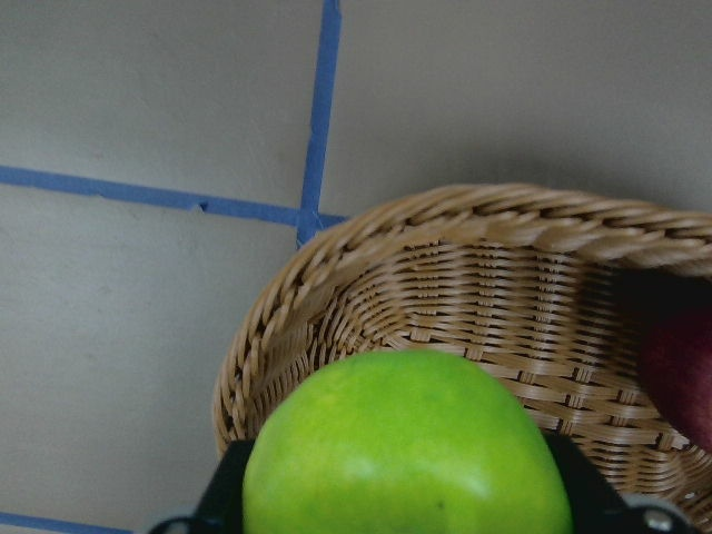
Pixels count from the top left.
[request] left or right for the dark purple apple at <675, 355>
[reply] right
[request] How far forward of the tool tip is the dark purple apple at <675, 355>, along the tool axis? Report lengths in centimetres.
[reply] 9.2cm
